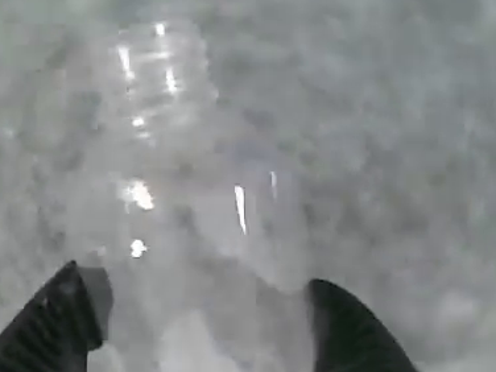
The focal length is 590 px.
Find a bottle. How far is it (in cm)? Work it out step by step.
Pixel: (197, 235)
Opposite edges: (105, 267), (308, 260)
Apparent size = √((308 - 105)² + (267 - 260)²) = 203 px
Physical size ≈ 4.7 cm
Depth = focal length × physical size / apparent size = 590 × 4.7 / 203 = 13.7 cm
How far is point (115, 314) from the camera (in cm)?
14.5
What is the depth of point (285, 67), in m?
0.11
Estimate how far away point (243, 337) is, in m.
0.14
